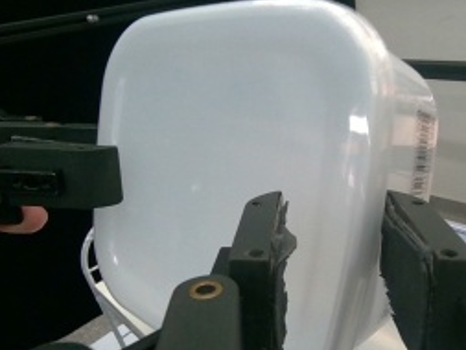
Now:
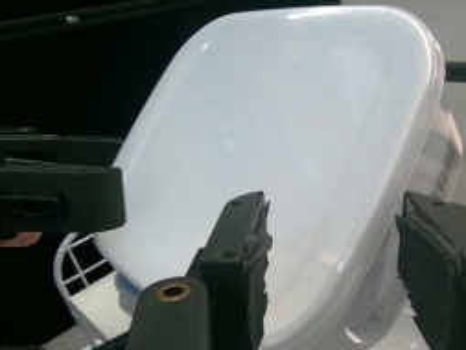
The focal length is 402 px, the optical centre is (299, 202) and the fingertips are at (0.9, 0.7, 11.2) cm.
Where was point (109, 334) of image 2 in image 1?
[136, 323]
